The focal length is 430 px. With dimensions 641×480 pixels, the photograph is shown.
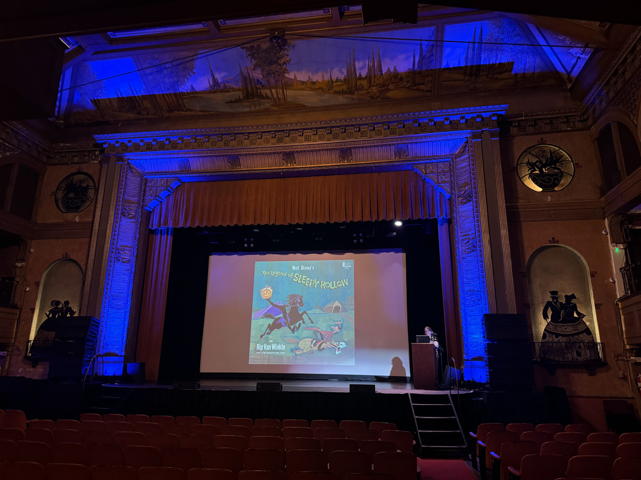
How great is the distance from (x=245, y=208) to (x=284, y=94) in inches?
129

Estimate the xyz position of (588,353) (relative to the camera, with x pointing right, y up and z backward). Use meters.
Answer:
(5.84, -2.48, -9.43)

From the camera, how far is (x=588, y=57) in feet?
31.6

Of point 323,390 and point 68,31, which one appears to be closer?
point 68,31

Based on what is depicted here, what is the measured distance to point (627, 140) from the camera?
9117 millimetres

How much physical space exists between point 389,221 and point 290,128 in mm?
3691

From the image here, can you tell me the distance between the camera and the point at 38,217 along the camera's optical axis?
12.3 metres

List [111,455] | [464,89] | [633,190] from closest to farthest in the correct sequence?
[111,455], [633,190], [464,89]

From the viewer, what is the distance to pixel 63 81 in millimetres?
11625

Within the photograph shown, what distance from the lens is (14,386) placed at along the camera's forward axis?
9.33 meters

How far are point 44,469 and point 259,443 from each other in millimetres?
1996

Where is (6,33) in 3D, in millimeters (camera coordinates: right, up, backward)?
(-1411, 927, -1939)

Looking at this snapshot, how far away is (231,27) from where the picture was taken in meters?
10.1

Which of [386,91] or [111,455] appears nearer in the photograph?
[111,455]

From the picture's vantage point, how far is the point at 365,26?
10.2 meters

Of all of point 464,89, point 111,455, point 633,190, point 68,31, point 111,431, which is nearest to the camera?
point 68,31

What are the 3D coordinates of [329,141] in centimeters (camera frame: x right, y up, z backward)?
(24, 258, -1135)

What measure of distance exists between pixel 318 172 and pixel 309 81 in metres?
2.37

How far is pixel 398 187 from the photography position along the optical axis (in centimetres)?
1154

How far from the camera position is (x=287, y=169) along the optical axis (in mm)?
11875

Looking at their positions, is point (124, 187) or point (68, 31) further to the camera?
point (124, 187)

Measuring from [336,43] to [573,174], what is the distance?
6590 mm

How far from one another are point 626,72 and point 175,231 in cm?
1208
